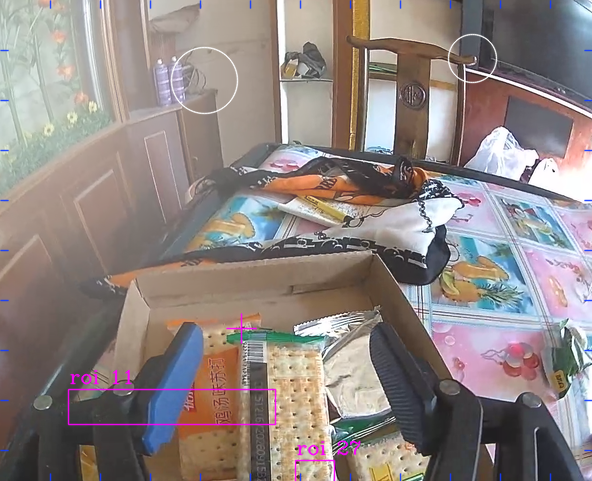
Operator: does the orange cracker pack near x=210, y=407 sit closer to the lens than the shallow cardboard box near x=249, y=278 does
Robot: yes
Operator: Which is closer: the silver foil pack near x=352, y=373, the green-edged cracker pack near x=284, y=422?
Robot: the green-edged cracker pack
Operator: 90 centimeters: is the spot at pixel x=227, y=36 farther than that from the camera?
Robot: yes
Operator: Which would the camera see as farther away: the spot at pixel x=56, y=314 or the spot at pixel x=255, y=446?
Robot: the spot at pixel x=56, y=314
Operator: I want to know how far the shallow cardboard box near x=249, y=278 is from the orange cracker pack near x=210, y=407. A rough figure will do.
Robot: approx. 11 centimeters
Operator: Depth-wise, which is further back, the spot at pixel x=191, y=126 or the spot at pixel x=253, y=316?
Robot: the spot at pixel x=191, y=126
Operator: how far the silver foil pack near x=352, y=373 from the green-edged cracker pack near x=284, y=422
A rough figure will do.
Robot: approx. 6 centimeters
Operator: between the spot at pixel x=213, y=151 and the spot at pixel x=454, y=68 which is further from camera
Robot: the spot at pixel x=213, y=151
